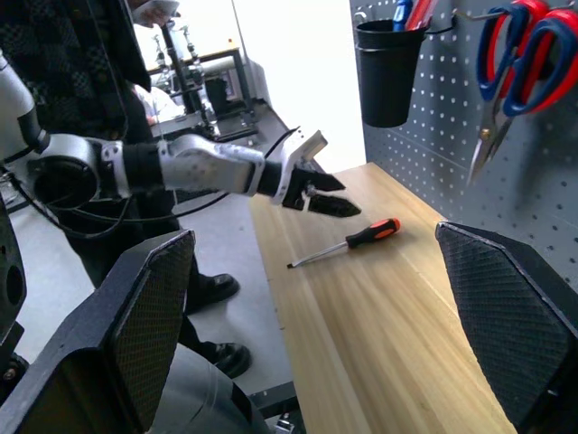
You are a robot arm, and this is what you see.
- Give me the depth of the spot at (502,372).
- The spot at (502,372) lies at roughly 74 mm from the camera.
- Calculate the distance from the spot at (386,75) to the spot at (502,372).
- Taking depth into account, the spot at (386,75) and the spot at (502,372) are 410 mm apart.
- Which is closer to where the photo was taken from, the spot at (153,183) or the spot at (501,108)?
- Of the two, the spot at (153,183) and the spot at (501,108), the one nearest the camera is the spot at (501,108).
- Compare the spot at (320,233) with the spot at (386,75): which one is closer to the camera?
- Looking at the spot at (320,233) and the spot at (386,75), the camera sits closer to the spot at (386,75).
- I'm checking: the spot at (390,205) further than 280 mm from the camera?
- Yes.
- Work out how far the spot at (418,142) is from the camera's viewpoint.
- From where the picture was taken, the spot at (418,142) is about 570 mm away.
